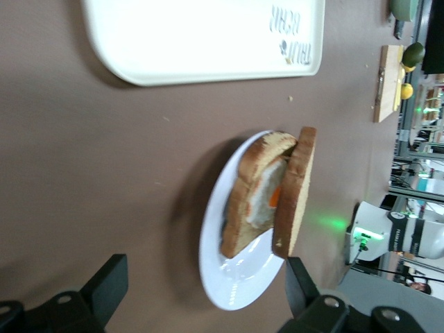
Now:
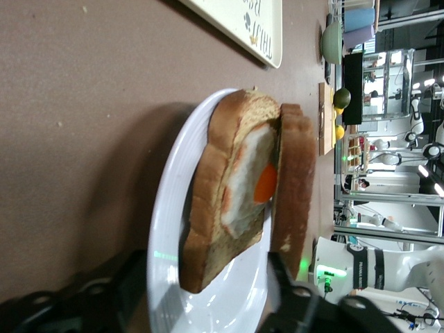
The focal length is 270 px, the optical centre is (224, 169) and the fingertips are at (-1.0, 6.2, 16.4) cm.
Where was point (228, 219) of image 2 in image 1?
[250, 220]
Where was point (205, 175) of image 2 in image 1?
[235, 196]
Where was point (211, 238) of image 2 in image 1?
[239, 230]
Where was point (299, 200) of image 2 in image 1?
[286, 222]
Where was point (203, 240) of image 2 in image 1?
[234, 230]
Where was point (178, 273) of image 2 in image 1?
[219, 246]
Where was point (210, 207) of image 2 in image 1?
[237, 214]
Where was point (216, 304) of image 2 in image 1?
[242, 265]
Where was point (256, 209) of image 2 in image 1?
[272, 209]
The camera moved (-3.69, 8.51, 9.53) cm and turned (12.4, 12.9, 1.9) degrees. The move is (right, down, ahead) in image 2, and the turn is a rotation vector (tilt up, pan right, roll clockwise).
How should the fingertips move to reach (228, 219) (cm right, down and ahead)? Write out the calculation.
In image 1: (250, 220)
Lens distortion: small
With the camera's turn undone = (250, 220) rotated by (-12.4, -12.9, -1.9) degrees = (191, 285)
Shift in y = 285 - 219 = 66 px
Pixels from centre = 285 - 169 = 116 px
Depth = (focal length * move down - pixels from centre * move ahead) / shift = (270 * 8.51 - 116 * 9.53) / 66 = (2297.7 - 1105.48) / 66 = 1192.22 / 66 = 18.1 cm
Right of the camera = (x - centre x) * depth / focal length = (228 - 224) * 18.1 / 270 = 0.3 cm
Down from the camera = (y - centre y) * depth / focal length = (219 - 169) * 18.1 / 270 = 3.4 cm
From the fingertips = (right, down, depth) - fingertips = (0.3, 3.4, 18.1) - (-1.0, 6.2, 16.4) = (1.3, -2.8, 1.7) cm
Between the fingers? no
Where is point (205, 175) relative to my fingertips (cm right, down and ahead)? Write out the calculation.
In image 1: (235, 196)
Lens distortion: small
With the camera's turn undone = (235, 196) rotated by (-12.4, -12.9, -1.9) degrees = (174, 259)
Shift in y = 259 - 175 = 84 px
Pixels from centre = 259 - 169 = 90 px
Depth = (focal length * move down - pixels from centre * move ahead) / shift = (270 * 8.51 - 90 * 9.53) / 84 = (2297.7 - 857.7) / 84 = 1440 / 84 = 17.1 cm
Right of the camera = (x - centre x) * depth / focal length = (205 - 224) * 17.1 / 270 = -1.2 cm
Down from the camera = (y - centre y) * depth / focal length = (175 - 169) * 17.1 / 270 = 0.4 cm
From the fingertips = (right, down, depth) - fingertips = (-1.2, 0.4, 17.1) - (-1.0, 6.2, 16.4) = (-0.2, -5.8, 0.7) cm
Between the fingers? no
